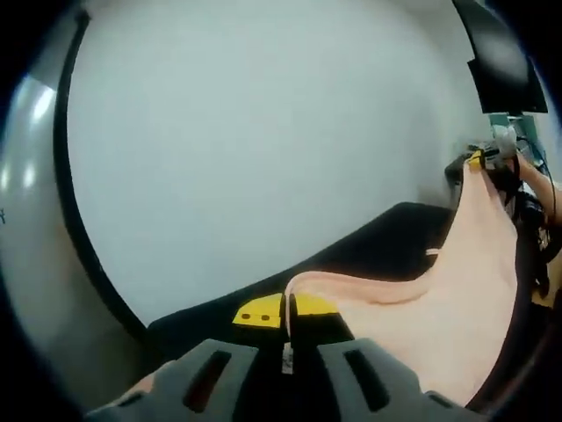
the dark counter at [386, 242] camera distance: 544 mm
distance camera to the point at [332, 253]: 609 mm
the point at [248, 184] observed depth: 526 mm
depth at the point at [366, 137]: 644 mm
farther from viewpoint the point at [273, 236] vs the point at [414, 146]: The point at [414, 146]
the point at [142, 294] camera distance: 447 mm
